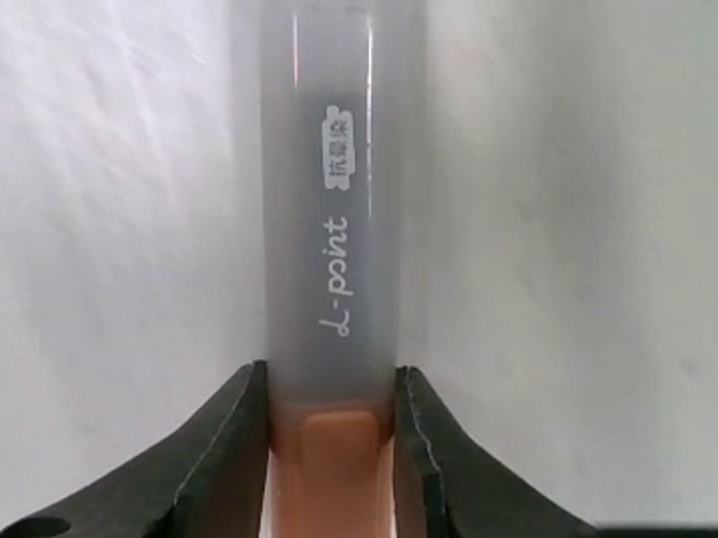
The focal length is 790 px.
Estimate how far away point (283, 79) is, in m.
0.126
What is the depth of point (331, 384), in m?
0.138
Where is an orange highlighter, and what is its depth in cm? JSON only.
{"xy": [339, 73], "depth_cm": 12.5}
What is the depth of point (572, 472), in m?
0.170
